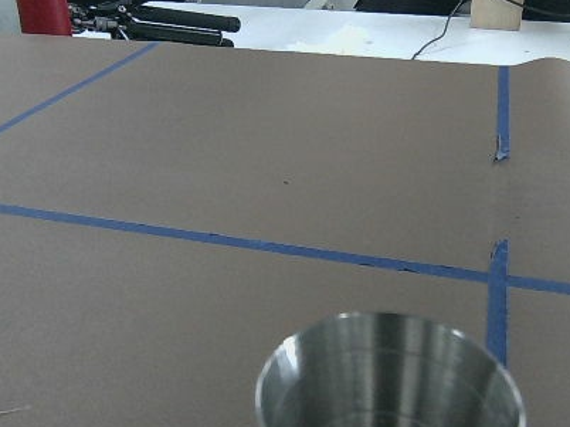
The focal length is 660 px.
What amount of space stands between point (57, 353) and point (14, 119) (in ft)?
1.087

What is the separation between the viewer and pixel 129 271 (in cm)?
37.0

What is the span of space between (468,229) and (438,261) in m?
0.043

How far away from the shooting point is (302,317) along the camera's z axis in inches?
12.98

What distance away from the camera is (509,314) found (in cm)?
32.7

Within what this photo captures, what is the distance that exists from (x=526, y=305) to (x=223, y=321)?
0.504 ft

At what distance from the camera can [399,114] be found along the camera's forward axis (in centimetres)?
57.1

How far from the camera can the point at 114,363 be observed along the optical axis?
0.305 m

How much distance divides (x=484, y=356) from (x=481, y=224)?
0.292 m

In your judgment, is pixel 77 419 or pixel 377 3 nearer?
pixel 77 419

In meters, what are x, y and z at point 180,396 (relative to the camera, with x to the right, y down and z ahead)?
(-0.044, 0.078, 0.285)

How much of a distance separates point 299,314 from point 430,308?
66 millimetres

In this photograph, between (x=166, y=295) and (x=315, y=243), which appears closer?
(x=166, y=295)

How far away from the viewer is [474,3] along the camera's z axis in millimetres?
1223

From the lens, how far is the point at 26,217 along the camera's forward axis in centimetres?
42.7

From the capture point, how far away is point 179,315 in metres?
0.334

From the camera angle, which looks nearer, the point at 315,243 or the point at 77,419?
the point at 77,419

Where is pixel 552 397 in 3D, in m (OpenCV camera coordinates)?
(0.113, 0.078, 0.277)

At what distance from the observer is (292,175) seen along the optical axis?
470 mm

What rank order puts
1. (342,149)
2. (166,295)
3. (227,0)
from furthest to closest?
1. (227,0)
2. (342,149)
3. (166,295)

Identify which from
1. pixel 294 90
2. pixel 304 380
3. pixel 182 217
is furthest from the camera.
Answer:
pixel 294 90

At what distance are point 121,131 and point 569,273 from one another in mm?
364

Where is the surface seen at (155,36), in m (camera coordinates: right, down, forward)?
(-0.199, -0.273, 1.016)
